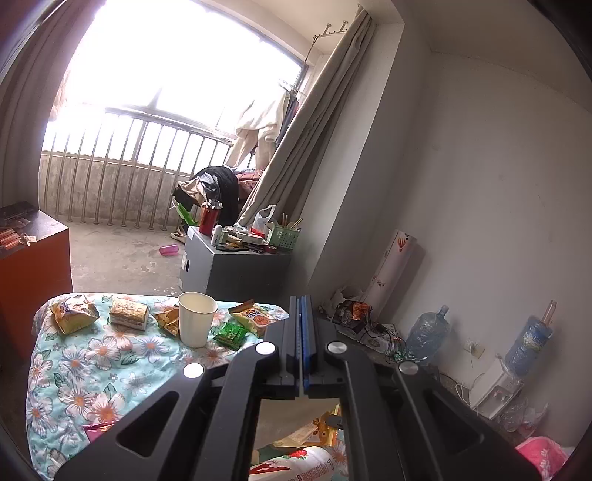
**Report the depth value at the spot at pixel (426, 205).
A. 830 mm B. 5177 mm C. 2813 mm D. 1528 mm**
D

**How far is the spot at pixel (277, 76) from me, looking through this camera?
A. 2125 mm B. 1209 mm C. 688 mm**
A

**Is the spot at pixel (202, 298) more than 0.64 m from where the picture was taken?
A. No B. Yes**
A

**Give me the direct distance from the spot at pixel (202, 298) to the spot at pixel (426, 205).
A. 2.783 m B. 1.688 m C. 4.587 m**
B

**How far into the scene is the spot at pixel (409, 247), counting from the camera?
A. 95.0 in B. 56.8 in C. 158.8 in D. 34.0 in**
B

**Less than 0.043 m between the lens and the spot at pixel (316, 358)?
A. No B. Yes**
A

